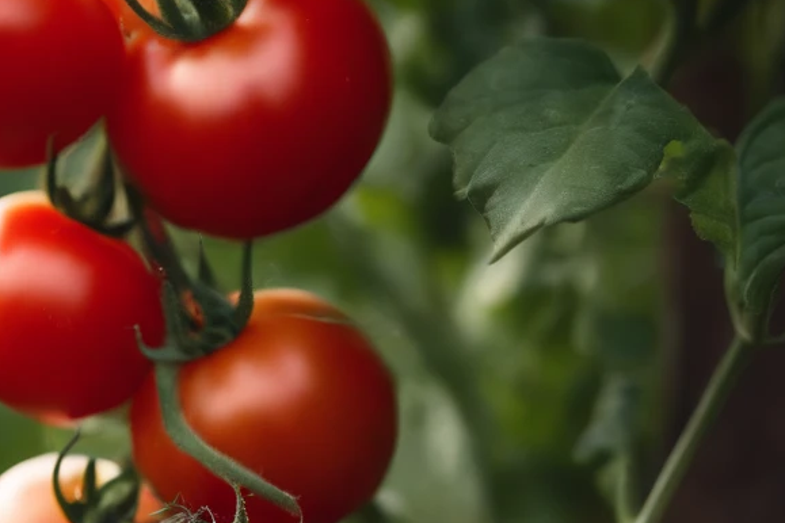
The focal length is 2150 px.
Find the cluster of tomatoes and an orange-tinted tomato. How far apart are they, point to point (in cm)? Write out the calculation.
Cluster of tomatoes: at (98, 317), depth ≈ 46.1 cm
Orange-tinted tomato: at (279, 417), depth ≈ 45.8 cm
Offset across the image ≈ 4.4 cm
Depth offset = 46.1 − 45.8 = 0.3 cm
Total distance = √(offset across the image² + depth offset²) = √(4.4² + 0.3²) = 4.4 cm
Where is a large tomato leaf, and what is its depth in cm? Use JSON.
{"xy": [570, 140], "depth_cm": 42.4}
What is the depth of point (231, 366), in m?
0.463
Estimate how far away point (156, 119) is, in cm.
44.7
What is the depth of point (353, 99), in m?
0.455
